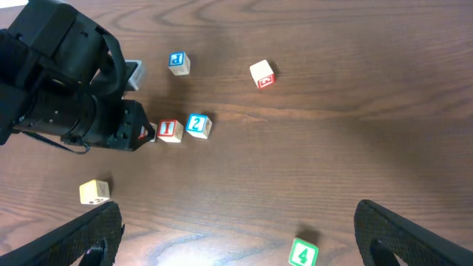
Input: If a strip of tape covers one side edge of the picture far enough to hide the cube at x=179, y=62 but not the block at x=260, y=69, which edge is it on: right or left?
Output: left
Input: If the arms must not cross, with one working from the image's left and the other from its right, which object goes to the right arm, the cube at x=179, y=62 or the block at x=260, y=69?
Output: the block
